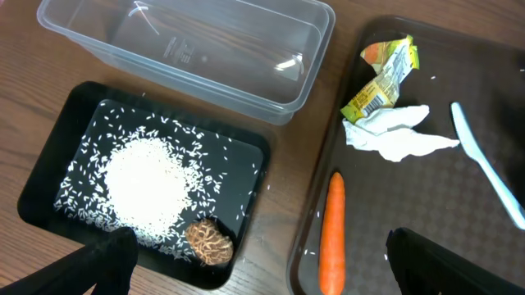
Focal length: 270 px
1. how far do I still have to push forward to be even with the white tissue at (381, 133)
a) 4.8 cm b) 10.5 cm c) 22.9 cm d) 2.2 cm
c
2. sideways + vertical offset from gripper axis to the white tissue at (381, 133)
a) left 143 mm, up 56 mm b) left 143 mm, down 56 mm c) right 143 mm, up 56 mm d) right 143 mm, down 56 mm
d
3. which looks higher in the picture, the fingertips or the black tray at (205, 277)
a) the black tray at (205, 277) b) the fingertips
b
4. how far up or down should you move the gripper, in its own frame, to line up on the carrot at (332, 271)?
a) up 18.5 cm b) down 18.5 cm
b
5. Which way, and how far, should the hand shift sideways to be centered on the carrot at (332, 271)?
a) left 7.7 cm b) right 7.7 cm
b
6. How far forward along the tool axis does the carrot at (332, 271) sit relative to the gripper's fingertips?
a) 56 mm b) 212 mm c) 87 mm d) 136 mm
d
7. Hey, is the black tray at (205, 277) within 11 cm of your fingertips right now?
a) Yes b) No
b
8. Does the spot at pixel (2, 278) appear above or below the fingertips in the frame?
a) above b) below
b
